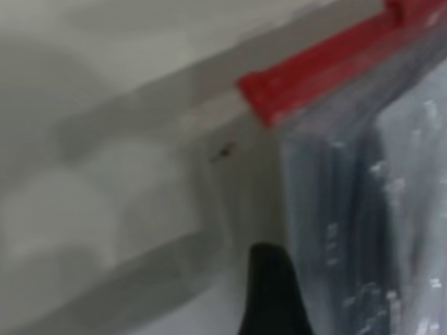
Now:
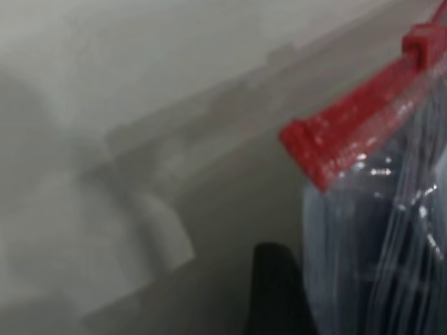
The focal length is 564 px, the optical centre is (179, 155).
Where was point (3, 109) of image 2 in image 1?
out of view
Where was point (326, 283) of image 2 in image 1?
on the gripper
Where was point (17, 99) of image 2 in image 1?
out of view
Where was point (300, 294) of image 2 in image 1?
on the gripper
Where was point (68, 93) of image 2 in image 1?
out of view
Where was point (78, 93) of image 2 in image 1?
out of view
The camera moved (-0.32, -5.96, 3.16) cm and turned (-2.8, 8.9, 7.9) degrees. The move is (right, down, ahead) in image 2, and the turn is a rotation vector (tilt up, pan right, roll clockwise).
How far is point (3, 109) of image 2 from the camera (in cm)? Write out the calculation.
Match in image 1: out of view, so can't triangulate
Depth ≈ 8.7 cm
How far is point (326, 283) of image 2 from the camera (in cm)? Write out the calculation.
Match in image 1: it moves with the camera, so can't triangulate
Depth ≈ 10.7 cm
